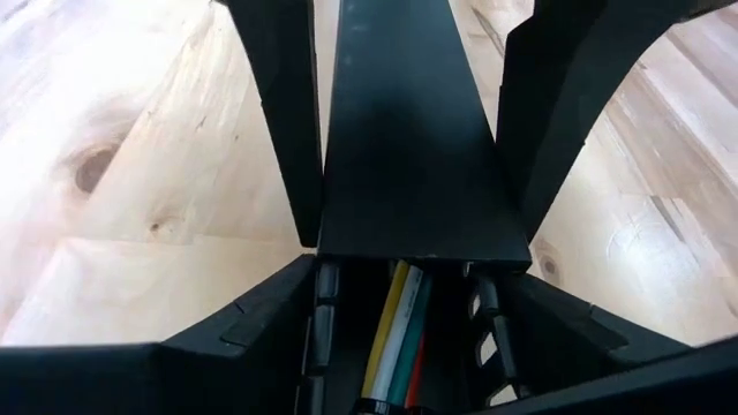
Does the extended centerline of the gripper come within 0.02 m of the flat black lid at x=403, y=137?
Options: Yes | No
No
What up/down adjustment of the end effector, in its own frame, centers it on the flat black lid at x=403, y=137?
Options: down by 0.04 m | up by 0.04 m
up by 0.04 m
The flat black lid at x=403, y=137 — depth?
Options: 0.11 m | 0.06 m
0.11 m
